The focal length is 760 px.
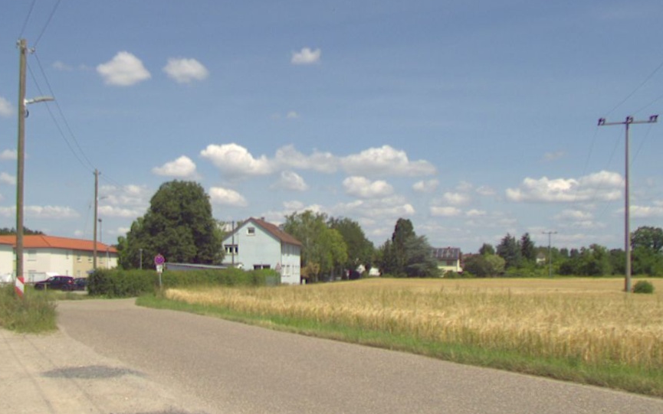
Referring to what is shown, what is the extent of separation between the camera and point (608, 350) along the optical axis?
11.6 metres

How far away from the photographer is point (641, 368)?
9.69 m

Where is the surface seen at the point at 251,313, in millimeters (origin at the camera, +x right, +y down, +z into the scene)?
(-2643, 3401, 24828)

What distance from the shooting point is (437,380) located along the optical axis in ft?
31.6

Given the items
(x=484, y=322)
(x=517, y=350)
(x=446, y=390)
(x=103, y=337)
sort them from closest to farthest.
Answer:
1. (x=446, y=390)
2. (x=517, y=350)
3. (x=484, y=322)
4. (x=103, y=337)

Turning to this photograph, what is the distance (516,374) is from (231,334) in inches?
304

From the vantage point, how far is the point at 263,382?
9489 mm

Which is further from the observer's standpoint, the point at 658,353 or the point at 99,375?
the point at 658,353

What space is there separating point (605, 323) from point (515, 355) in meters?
2.73

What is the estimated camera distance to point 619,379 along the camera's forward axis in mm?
9306

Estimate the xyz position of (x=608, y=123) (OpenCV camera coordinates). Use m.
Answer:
(19.83, -5.78, 60.34)

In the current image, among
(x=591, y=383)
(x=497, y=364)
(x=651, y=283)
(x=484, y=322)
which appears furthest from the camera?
(x=651, y=283)

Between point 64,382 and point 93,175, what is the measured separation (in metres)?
47.8

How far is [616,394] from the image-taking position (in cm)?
879

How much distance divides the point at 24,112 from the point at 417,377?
1694 centimetres

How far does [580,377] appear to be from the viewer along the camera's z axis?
9.79 m

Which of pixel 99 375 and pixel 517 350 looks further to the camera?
pixel 517 350

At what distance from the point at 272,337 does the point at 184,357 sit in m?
4.14

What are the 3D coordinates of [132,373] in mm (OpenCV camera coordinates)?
(-2820, 2291, 10444)

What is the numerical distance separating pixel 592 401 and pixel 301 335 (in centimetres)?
947

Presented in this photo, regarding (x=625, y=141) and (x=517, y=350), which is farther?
(x=625, y=141)

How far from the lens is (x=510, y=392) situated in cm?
876

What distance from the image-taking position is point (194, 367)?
1116 centimetres
